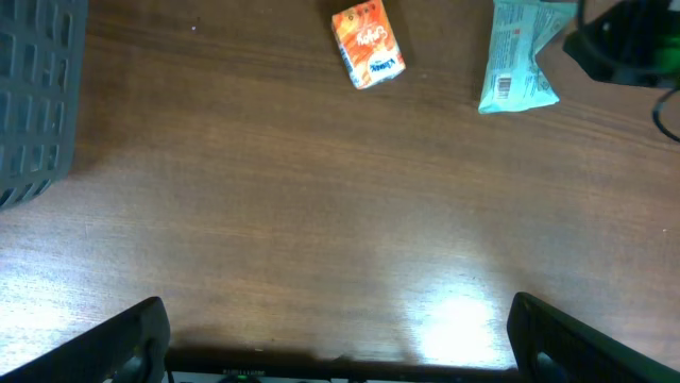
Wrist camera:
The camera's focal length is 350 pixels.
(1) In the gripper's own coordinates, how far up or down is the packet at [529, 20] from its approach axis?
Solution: up 7.6 cm
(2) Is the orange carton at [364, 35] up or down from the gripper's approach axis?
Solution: up
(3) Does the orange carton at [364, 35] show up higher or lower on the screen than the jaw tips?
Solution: higher
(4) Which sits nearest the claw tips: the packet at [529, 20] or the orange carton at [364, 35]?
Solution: orange carton
